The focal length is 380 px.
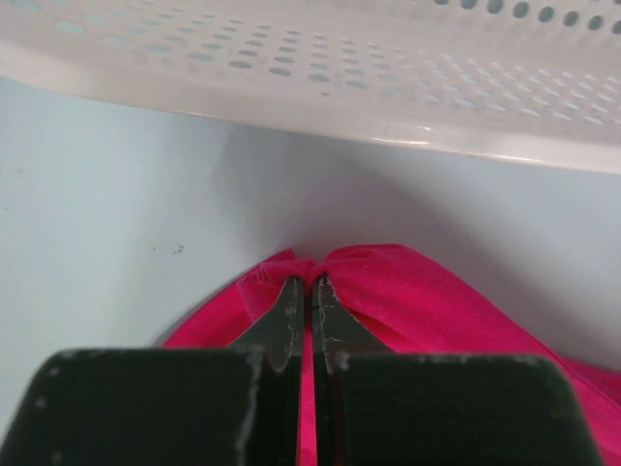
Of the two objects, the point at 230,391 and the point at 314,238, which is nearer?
the point at 230,391

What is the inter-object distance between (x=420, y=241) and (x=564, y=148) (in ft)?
0.38

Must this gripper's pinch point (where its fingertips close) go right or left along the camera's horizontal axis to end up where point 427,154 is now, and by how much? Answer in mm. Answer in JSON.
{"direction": "right", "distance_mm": 61}

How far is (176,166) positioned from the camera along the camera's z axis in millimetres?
193

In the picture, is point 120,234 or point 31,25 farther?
point 120,234

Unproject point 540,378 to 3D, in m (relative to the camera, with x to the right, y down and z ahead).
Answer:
(0.020, 0.012, 0.033)

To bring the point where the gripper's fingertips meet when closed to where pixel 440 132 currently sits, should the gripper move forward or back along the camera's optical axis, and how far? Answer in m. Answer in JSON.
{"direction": "back", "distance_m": 0.040}

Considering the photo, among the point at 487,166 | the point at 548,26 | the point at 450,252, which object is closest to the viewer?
the point at 548,26

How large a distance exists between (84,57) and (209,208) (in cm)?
11.2

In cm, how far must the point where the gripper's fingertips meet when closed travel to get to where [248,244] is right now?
7.9

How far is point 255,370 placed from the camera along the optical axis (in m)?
0.04

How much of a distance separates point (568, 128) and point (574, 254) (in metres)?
0.14

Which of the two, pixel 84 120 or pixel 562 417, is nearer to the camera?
pixel 562 417

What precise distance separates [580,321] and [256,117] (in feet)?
0.91

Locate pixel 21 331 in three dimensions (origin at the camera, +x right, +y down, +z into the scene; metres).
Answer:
(-0.192, 0.063, 0.247)

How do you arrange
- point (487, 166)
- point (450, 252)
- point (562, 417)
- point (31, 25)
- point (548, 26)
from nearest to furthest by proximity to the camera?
point (562, 417), point (31, 25), point (548, 26), point (487, 166), point (450, 252)

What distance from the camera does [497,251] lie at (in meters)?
0.23

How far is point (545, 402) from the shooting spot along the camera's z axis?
0.03 meters

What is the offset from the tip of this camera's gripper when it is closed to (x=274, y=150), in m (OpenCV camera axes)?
(-0.018, -0.061, 0.042)

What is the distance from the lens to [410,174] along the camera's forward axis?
0.20 meters

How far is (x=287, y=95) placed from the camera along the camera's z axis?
0.339 feet

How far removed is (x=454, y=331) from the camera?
0.706 ft

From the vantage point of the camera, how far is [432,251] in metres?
0.23

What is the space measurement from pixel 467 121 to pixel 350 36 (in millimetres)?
73

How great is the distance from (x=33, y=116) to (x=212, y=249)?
10.7cm

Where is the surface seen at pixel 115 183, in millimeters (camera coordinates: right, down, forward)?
(-103, -28, 196)

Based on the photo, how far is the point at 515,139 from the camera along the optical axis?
0.370 ft
